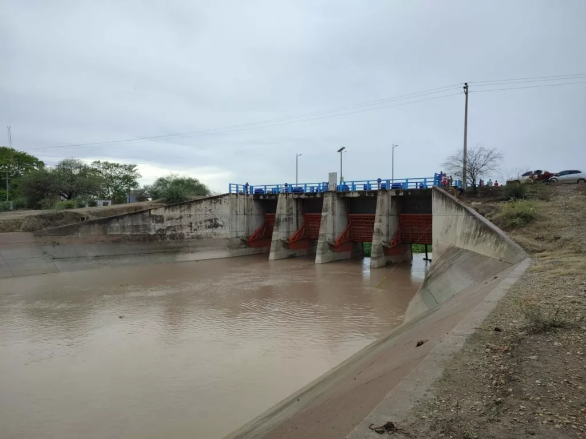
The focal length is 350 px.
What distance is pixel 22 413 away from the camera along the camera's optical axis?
6.41 m

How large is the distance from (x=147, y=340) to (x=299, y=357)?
4593 mm

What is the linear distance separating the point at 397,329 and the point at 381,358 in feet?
11.5

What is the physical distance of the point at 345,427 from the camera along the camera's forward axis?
3393 millimetres

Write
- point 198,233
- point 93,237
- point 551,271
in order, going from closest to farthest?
point 551,271
point 93,237
point 198,233

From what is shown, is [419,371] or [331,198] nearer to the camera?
[419,371]

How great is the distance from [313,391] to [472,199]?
18137mm

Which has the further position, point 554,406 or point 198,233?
point 198,233

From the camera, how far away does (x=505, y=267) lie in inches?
419

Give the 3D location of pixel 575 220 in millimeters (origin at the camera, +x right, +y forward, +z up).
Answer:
(10787, 13422, -33)

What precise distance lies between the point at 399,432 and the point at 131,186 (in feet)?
181

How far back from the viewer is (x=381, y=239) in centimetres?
2472

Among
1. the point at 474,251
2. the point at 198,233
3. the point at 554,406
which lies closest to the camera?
the point at 554,406

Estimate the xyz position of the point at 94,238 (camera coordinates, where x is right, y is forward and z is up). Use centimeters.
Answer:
(-1371, 2434, -133)

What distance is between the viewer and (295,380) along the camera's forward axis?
764cm

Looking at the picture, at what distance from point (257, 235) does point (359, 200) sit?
10.2m

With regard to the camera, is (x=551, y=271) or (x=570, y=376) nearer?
(x=570, y=376)

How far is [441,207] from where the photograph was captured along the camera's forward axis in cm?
2003

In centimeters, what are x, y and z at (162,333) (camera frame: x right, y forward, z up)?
(-405, 1096, -355)

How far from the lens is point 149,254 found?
87.5 ft

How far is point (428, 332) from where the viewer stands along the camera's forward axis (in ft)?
20.6

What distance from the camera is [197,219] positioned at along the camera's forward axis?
1164 inches

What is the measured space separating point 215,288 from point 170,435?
12762 mm
